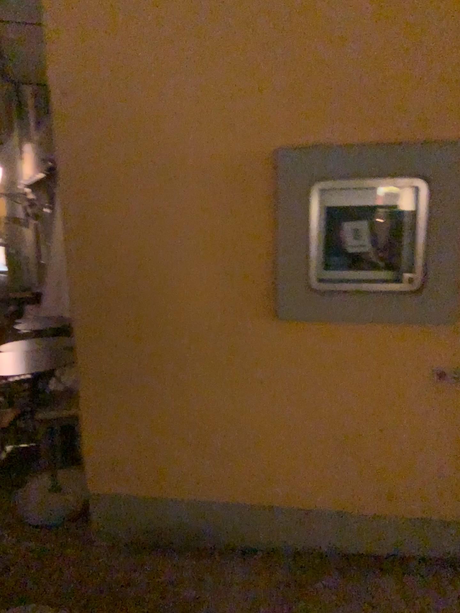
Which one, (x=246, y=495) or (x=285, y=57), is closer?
(x=285, y=57)

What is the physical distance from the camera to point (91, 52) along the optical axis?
209cm

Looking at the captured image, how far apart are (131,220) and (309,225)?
0.76m

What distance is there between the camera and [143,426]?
239 cm

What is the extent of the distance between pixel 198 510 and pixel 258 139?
68.0 inches

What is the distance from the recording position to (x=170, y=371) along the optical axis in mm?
2318

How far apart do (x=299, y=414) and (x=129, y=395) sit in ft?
2.59

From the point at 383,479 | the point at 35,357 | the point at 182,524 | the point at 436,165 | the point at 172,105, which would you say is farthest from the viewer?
the point at 35,357

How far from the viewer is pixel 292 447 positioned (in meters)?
2.31

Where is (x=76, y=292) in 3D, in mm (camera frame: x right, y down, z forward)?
(-695, -35, 2314)

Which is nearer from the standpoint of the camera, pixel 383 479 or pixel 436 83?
pixel 436 83

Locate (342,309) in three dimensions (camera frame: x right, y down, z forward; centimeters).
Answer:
(47, 4, 209)

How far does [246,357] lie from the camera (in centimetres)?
225

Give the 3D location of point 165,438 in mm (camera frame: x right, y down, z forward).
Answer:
(-300, 652, 2387)

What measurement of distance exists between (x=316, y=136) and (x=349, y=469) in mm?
1460

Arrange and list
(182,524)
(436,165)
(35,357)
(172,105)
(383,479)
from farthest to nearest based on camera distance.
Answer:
(35,357)
(182,524)
(383,479)
(172,105)
(436,165)

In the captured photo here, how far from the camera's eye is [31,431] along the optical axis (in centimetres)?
396

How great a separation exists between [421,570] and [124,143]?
2.22 m

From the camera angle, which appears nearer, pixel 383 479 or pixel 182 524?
pixel 383 479

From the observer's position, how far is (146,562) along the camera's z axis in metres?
2.34

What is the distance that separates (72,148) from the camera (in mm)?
2188

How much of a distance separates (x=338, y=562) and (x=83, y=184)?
6.59 feet

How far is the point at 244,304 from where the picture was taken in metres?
2.21
